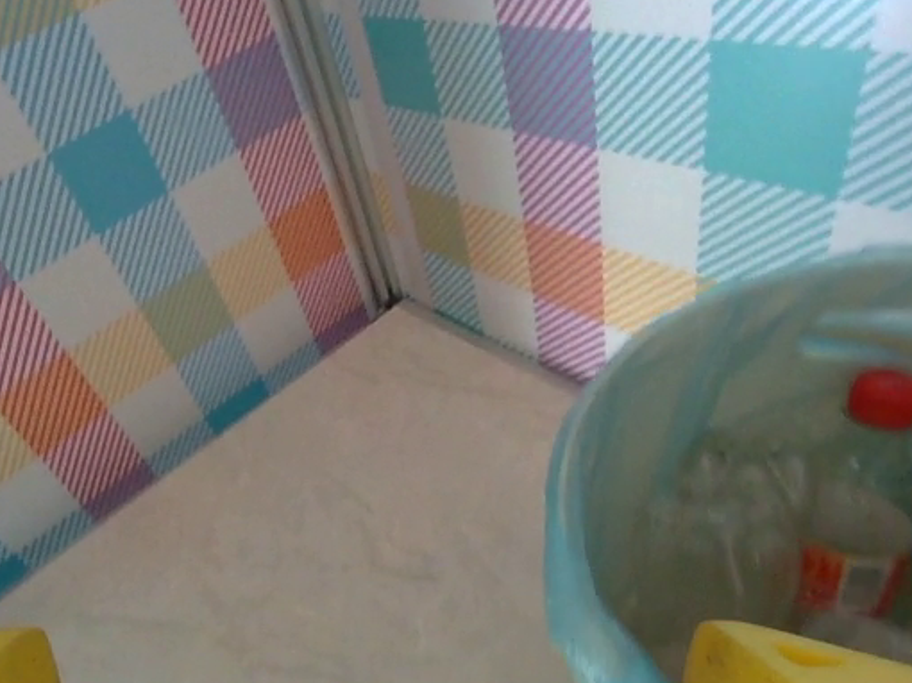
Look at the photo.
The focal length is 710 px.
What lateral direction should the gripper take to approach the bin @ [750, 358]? right
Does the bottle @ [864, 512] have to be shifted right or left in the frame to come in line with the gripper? left
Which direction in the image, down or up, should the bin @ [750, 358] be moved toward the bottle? down
